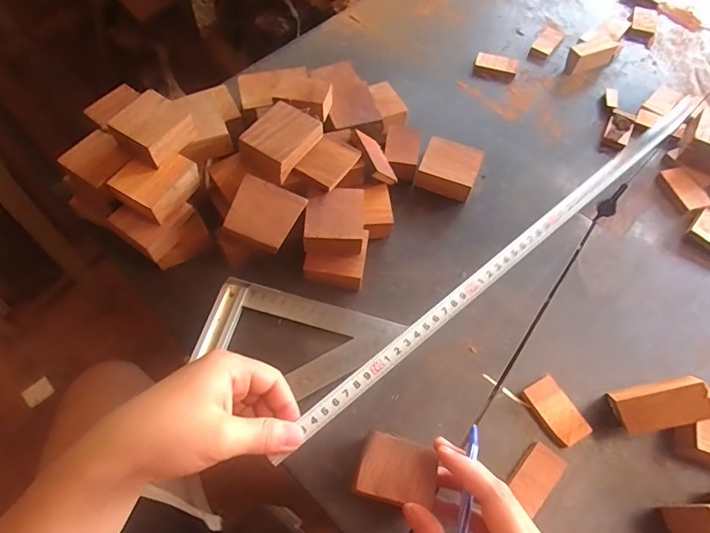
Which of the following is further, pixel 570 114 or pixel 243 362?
pixel 570 114

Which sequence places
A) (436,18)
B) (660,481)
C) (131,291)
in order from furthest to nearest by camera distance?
1. (131,291)
2. (436,18)
3. (660,481)

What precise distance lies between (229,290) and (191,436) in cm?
18.2

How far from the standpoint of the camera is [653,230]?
504 millimetres

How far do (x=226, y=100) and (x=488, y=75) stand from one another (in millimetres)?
350

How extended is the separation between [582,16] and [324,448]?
0.704 meters

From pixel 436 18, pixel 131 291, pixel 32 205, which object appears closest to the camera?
pixel 436 18

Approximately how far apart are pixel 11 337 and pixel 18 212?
0.378 metres

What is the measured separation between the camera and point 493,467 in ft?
1.230

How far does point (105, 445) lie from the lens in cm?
25.7

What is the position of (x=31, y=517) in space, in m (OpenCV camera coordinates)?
(-0.197, 0.153, 0.263)

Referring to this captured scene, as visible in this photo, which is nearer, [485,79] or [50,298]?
[485,79]

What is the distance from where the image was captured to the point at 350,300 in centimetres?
44.6

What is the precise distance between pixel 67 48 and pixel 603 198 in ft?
4.504

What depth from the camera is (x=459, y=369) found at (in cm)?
42.0

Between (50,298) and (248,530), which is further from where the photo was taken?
(50,298)

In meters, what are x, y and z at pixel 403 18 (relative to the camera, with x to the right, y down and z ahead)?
(0.070, -0.362, 0.664)

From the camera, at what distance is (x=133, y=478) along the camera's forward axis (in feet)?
0.878

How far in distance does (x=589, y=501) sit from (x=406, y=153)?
1.208 feet

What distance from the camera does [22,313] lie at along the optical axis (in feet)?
4.170

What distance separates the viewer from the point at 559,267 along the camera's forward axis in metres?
0.474

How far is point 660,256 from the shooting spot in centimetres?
48.8

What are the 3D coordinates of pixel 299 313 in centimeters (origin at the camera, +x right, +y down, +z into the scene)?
(-5.4, 4.5, 42.8)
